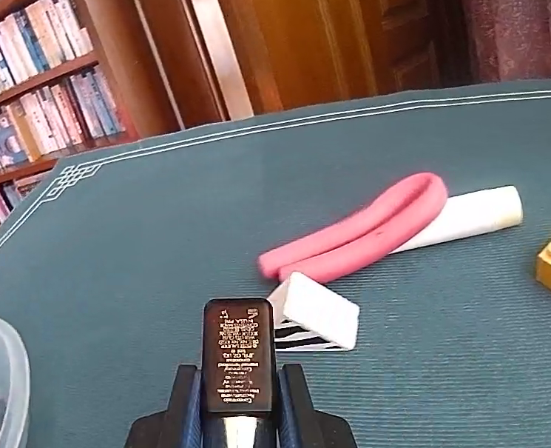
Prompt: Please tell me the depth of the bowl at (7, 362) as seen from the camera. Answer in centimeters. Round it. Tell me briefly.
Response: 23 centimetres or so.

Prompt: How far away does the teal mat at (536, 436) sit from the point where this was shot in centimeters? Round it. Tell me briefly.
Response: It's about 15 centimetres away.

Prompt: If you measured straight from the bowl at (7, 362) to the pink foam roller at (351, 236) with a ruler, what would you get in centimeters? Round it. Tell me briefly.
Response: Looks like 22 centimetres.

